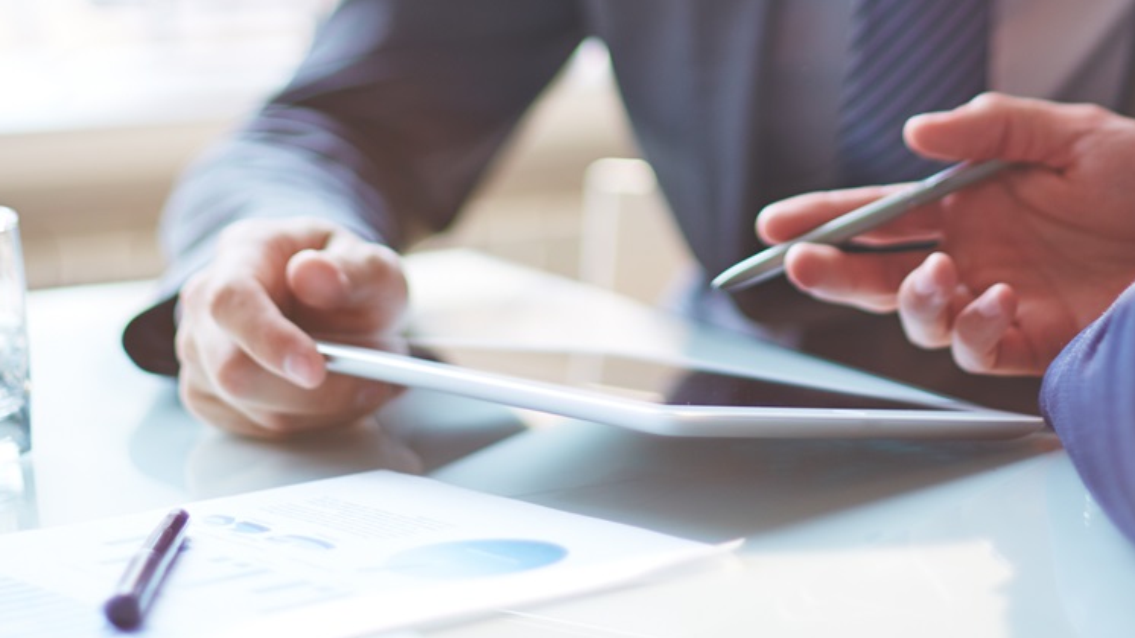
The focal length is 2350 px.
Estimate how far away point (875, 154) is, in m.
1.016
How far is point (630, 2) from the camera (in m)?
1.139
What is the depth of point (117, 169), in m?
1.704
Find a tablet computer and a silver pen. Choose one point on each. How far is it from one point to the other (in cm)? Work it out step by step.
Tablet computer: pixel (674, 398), depth ~ 75.3 cm
Silver pen: pixel (857, 223), depth ~ 82.4 cm
Gap across the image ~ 8.6 cm
Depth gap = 82.4 - 75.3 = 7.1 cm
Total distance = sqrt(gap across the image**2 + depth gap**2) = sqrt(8.6**2 + 7.1**2) = 11.2 cm
